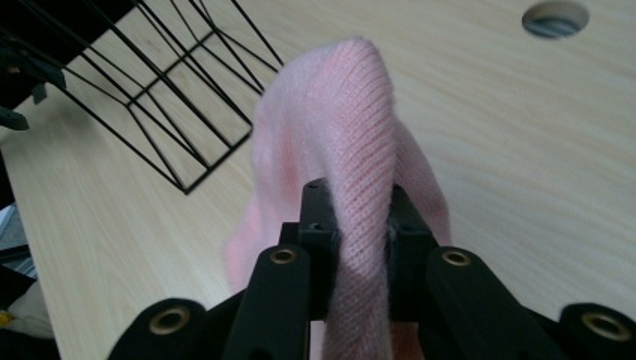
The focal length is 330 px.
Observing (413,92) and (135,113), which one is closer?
(413,92)

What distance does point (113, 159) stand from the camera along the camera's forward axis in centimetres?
38.4

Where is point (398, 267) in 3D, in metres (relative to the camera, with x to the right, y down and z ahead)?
(0.019, 0.021, 0.078)

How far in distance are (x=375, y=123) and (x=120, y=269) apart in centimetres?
31.9

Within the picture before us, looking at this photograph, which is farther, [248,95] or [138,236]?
[248,95]

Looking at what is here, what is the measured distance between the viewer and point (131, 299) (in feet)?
0.952

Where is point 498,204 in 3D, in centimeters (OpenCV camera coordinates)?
(12.9, 1.8, 23.2)

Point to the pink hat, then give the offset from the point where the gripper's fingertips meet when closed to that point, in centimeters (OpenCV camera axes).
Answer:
(353,150), offset (0.0, -1.4, -2.9)

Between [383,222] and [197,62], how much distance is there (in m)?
0.381

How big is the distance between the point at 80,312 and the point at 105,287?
0.031m

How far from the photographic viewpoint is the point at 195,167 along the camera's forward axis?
0.337 metres

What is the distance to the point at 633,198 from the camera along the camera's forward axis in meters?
0.209

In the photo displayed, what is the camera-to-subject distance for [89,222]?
1.148 ft

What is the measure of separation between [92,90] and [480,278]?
0.556 metres

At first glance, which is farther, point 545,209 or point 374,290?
point 545,209

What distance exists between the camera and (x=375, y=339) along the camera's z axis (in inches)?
3.04

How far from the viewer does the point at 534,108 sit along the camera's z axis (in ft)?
0.835

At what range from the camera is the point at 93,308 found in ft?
0.978
